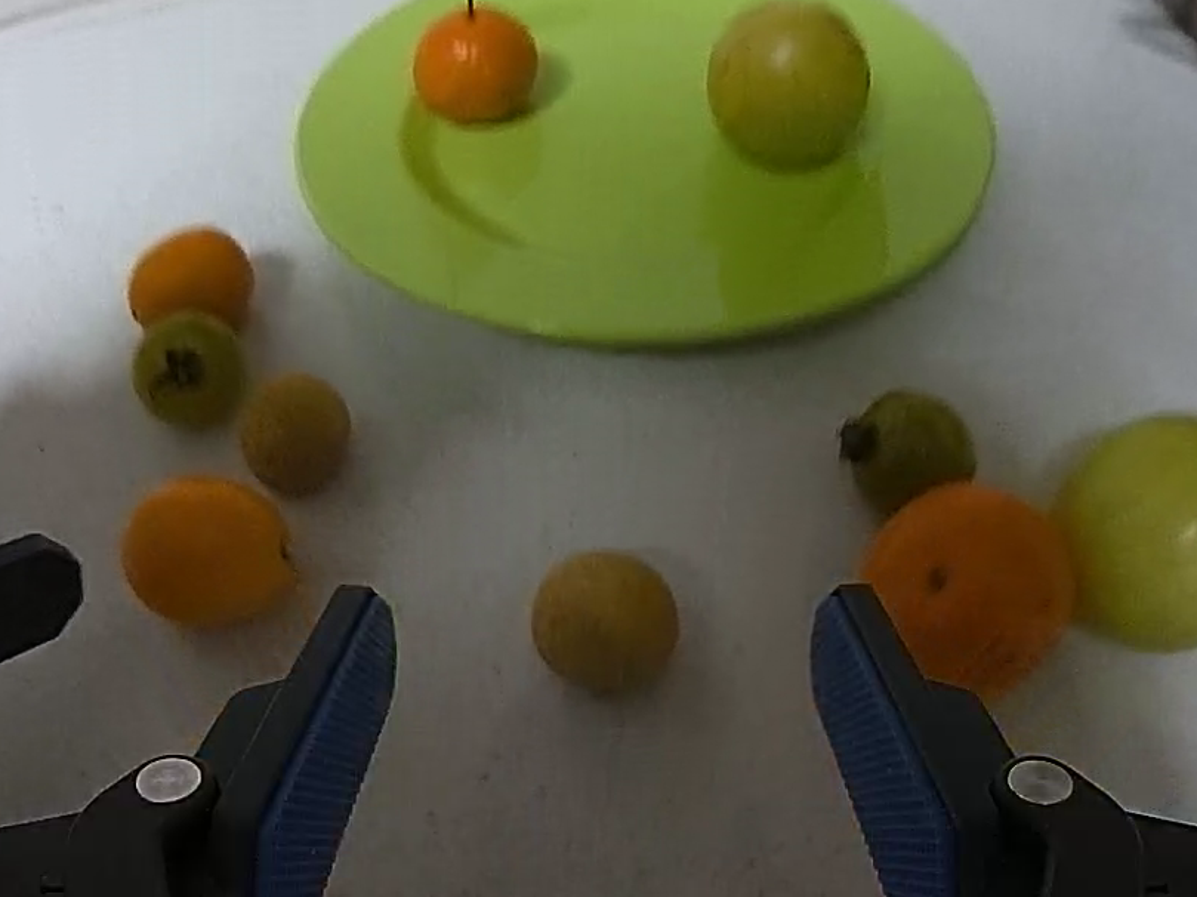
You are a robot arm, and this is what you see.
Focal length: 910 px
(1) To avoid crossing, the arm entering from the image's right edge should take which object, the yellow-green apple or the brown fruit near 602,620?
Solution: the yellow-green apple
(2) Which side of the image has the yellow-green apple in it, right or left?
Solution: right
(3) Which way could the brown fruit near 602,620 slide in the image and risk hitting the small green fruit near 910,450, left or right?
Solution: right
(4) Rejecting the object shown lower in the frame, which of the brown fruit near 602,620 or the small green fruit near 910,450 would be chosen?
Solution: the small green fruit
